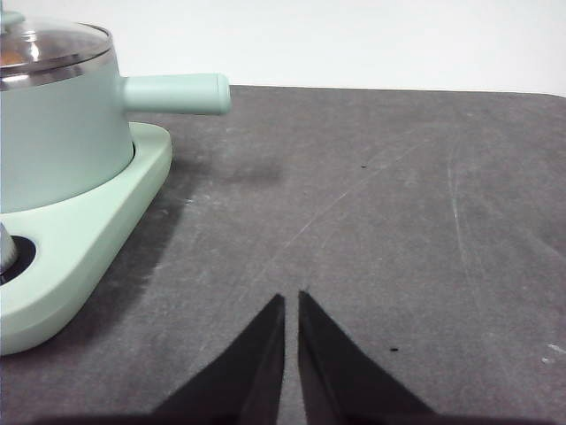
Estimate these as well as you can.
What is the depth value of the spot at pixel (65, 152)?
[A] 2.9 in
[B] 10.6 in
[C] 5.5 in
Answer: B
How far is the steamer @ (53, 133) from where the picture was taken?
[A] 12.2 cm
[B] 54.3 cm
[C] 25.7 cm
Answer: C
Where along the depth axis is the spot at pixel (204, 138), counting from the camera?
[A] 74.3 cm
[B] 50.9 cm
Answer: B
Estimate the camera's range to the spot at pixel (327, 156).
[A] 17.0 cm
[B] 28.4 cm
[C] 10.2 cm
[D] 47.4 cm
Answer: D
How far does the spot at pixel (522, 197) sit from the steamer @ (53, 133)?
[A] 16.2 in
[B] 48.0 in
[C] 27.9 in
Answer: A
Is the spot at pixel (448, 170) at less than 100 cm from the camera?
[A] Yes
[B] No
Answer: A
